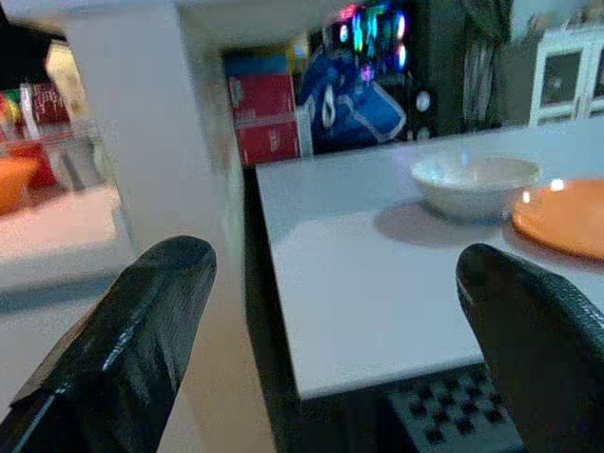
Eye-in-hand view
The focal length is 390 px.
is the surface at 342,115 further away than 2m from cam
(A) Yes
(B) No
(B) No
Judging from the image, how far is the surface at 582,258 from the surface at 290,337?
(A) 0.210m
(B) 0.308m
(B) 0.308m
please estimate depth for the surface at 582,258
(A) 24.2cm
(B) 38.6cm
(B) 38.6cm
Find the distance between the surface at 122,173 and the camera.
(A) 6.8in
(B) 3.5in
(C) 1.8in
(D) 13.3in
(D) 13.3in
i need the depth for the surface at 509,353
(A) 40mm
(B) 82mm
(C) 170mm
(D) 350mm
(B) 82mm
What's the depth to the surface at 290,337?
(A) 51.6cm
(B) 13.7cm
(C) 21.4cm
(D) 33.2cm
(D) 33.2cm
